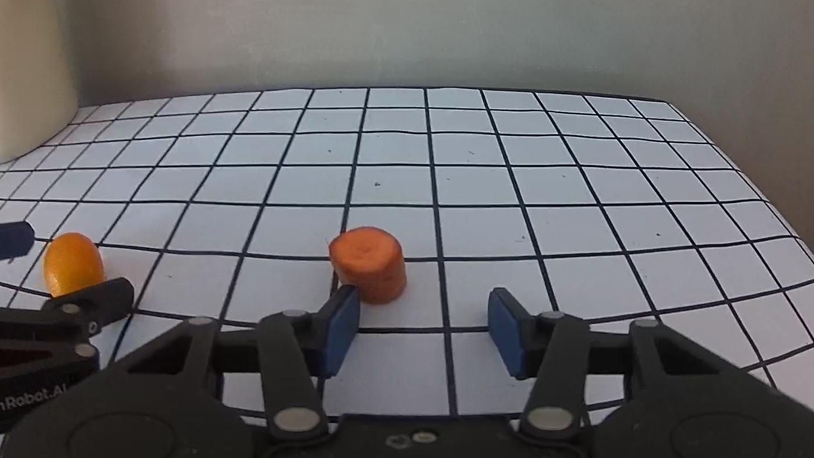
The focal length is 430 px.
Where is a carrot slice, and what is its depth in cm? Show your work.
Pixel: (366, 257)
Endpoints: (339, 277), (402, 254)
Size in pixels = sqrt((402 - 339)^2 + (277 - 254)^2) = 67 px
Real size ≈ 2.2 cm
Distance = focal length * real size / size in pixels = 430 * 2.2 / 67 = 14.1 cm
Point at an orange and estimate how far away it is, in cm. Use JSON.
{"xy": [71, 257], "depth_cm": 13.8}
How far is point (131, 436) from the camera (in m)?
0.044
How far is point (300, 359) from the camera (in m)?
0.074
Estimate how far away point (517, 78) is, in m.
0.386
